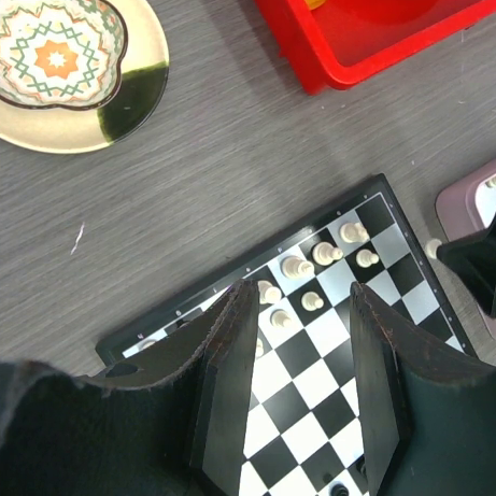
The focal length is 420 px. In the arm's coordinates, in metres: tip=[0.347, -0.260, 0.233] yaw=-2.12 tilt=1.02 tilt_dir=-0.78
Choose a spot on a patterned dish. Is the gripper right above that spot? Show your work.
Patterned dish: pixel (58, 60)
Where the gripper would land: (214, 286)
Offset right in the picture: about -0.119 m
Offset up in the picture: about 0.163 m
Picture right, in the arm's axes = (cos(yaw), sin(yaw)) = (cos(-2.12), sin(-2.12)) = (-0.522, -0.853)
Picture up, in the arm's axes = (-sin(yaw), cos(yaw)) = (0.853, -0.522)
Move = offset right * picture right + offset up * picture up = -0.119 * (-0.522, -0.853) + 0.163 * (0.853, -0.522) = (0.201, 0.016) m
New position = tip + move = (0.347, -0.260) + (0.201, 0.016) = (0.548, -0.244) m
Distance to move = sqrt(0.201^2 + 0.016^2) = 0.202 m
Lined up (within 0.02 m)? 0.202 >= 0.02, so no
